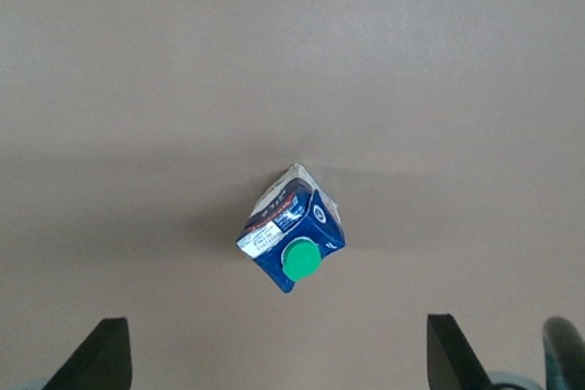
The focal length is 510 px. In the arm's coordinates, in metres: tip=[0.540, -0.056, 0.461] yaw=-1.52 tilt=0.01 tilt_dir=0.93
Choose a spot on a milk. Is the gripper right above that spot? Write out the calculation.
Milk: pixel (292, 232)
Spot straight below the gripper: (302, 146)
Error right in the picture ≈ -0.007 m
Error up in the picture ≈ -0.051 m
Picture right, in the arm's axes = (cos(yaw), sin(yaw)) = (cos(-1.52), sin(-1.52)) = (0.051, -0.999)
Picture up, in the arm's axes = (-sin(yaw), cos(yaw)) = (0.999, 0.051)
Move = error right · picture right + error up · picture up = -0.007 · (0.051, -0.999) + (-0.051) · (0.999, 0.051) = (-0.051, 0.004) m
New position = tip + move = (0.540, -0.056) + (-0.051, 0.004) = (0.489, -0.052) m
Distance to move = √((-0.051)² + 0.004²) = 0.051 m
Lined up (within 0.02 m)? 0.051 ≥ 0.02, so no
